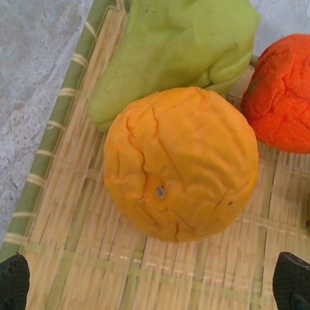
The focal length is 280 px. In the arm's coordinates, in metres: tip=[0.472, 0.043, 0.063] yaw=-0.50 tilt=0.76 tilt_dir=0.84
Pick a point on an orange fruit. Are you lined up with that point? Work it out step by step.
Orange fruit: pixel (181, 163)
Where the gripper would land if it went straight down: (130, 261)
Gap right in the image ≈ 0.008 m
Gap up in the image ≈ 0.035 m
Image right, in the arm's axes = (cos(yaw), sin(yaw)) = (cos(-0.50), sin(-0.50)) = (0.878, -0.479)
Image up, in the arm's axes = (-sin(yaw), cos(yaw)) = (0.479, 0.878)
Move = gap right × image right + gap up × image up = 0.008 × (0.878, -0.479) + 0.035 × (0.479, 0.878) = (0.024, 0.027) m
Target = tip + move = (0.472, 0.043) + (0.024, 0.027) = (0.496, 0.070) m
Distance to move = √(0.024² + 0.027²) = 0.036 m
Lined up (within 0.02 m)? 0.036 ≥ 0.02, so no
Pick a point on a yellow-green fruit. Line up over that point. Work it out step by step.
Yellow-green fruit: pixel (170, 50)
Where the gripper would land if it went straight down: (130, 261)
Gap right in the image ≈ 0.008 m
Gap up in the image ≈ 0.086 m
Image right, in the arm's axes = (cos(yaw), sin(yaw)) = (cos(-0.50), sin(-0.50)) = (0.878, -0.479)
Image up, in the arm's axes = (-sin(yaw), cos(yaw)) = (0.479, 0.878)
Move = gap right × image right + gap up × image up = 0.008 × (0.878, -0.479) + 0.086 × (0.479, 0.878) = (0.048, 0.072) m
Target = tip + move = (0.472, 0.043) + (0.048, 0.072) = (0.520, 0.115) m
Distance to move = √(0.048² + 0.072²) = 0.087 m
Already lined up (within 0.02 m)? 0.087 ≥ 0.02, so no
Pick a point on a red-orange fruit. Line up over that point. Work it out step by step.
Red-orange fruit: pixel (309, 93)
Where the gripper would land if it went straight down: (130, 261)
Gap right in the image ≈ 0.071 m
Gap up in the image ≈ 0.073 m
Image right, in the arm's axes = (cos(yaw), sin(yaw)) = (cos(-0.50), sin(-0.50)) = (0.878, -0.479)
Image up, in the arm's axes = (-sin(yaw), cos(yaw)) = (0.479, 0.878)
Move = gap right × image right + gap up × image up = 0.071 × (0.878, -0.479) + 0.073 × (0.479, 0.878) = (0.097, 0.030) m
Target = tip + move = (0.472, 0.043) + (0.097, 0.030) = (0.569, 0.073) m
Distance to move = √(0.097² + 0.030²) = 0.102 m
Already lined up (within 0.02 m)? 0.102 ≥ 0.02, so no
